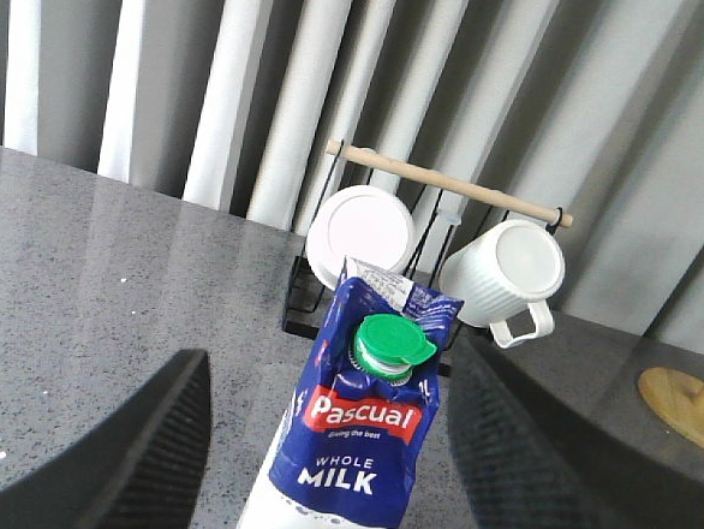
- camera range to the point at 687,463 (inches): 24.2
- camera range to the point at 221,172 (inches): 28.5
- camera range to the point at 13,173 (inches): 26.3
- camera range to the point at 0,397 (inches): 16.3
- camera range to the point at 506,495 (inches): 3.6
- camera range to the point at 149,30 (inches): 24.7
